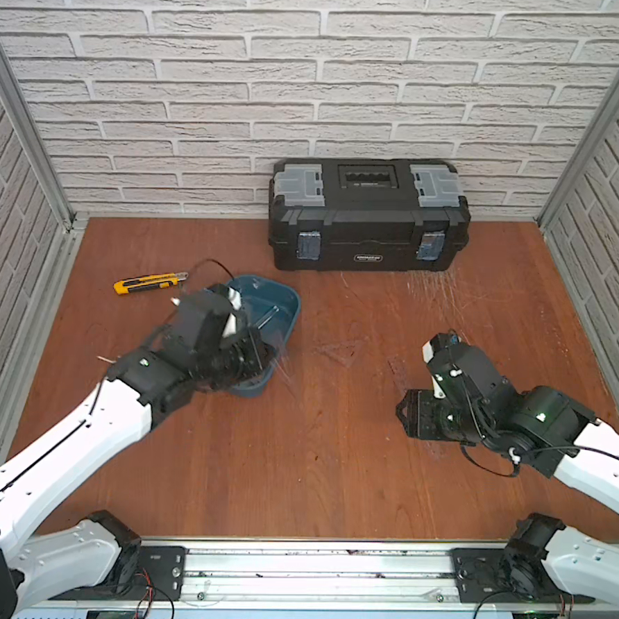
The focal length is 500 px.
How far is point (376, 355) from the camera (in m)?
1.00
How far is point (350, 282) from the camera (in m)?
1.11
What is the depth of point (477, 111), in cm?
104.9
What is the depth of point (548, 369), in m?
0.98
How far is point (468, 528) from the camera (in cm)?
80.7
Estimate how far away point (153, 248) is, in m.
1.17
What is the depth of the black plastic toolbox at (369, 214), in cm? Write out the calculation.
Opposite edges: (369, 157), (369, 272)
Actual span ≈ 24.9 cm
Apparent span = 272 − 157 = 115 px
Depth = focal length × actual span ÷ apparent span = 500 × 24.9 ÷ 115 = 108.3 cm
